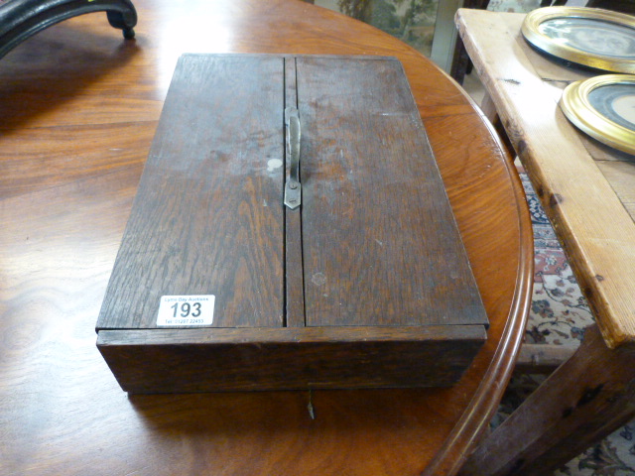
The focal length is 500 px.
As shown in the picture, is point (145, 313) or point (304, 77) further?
point (304, 77)

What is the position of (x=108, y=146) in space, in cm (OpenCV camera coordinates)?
(-35, -15, 83)

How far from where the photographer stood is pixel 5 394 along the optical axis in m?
0.53

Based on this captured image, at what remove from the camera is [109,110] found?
90 centimetres

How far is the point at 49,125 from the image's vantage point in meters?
0.87

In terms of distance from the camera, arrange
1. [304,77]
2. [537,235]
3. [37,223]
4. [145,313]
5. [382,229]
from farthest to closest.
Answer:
[537,235]
[304,77]
[37,223]
[382,229]
[145,313]

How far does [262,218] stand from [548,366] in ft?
3.24

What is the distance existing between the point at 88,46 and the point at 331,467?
101cm

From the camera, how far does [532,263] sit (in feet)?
2.30

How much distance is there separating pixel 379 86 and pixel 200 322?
0.53m

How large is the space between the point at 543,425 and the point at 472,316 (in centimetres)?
48

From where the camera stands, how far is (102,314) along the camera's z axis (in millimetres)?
489

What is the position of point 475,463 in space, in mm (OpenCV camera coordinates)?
(329, 469, 1045)

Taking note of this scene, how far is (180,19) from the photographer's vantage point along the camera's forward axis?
1.17m

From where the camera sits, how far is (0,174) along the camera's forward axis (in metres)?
0.77

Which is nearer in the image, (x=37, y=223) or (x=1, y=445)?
(x=1, y=445)

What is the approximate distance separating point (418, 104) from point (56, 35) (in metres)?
0.81

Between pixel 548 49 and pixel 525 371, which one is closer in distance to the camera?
pixel 548 49

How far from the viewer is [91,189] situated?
0.76 metres

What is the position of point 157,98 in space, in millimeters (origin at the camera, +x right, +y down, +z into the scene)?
(-301, -262, 944)

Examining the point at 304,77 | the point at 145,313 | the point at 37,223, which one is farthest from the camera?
the point at 304,77

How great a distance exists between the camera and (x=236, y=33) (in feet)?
3.70

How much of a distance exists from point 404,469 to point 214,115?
21.2 inches
